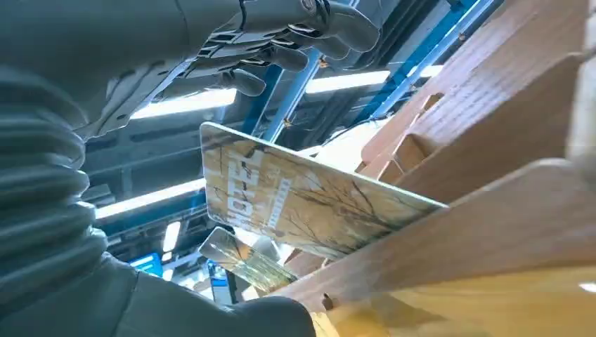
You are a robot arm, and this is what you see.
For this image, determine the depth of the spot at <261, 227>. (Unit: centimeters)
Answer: 10.5 cm or so.
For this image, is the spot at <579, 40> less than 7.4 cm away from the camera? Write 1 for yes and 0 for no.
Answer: 0
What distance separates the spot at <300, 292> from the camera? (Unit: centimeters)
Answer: Its depth is about 14.0 cm.
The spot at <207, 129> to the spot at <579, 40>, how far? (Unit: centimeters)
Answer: Roughly 13.5 cm.
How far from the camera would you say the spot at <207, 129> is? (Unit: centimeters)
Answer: The camera is 7.0 cm from the spot at <207, 129>.
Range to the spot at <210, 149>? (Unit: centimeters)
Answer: Depth: 7.6 cm.
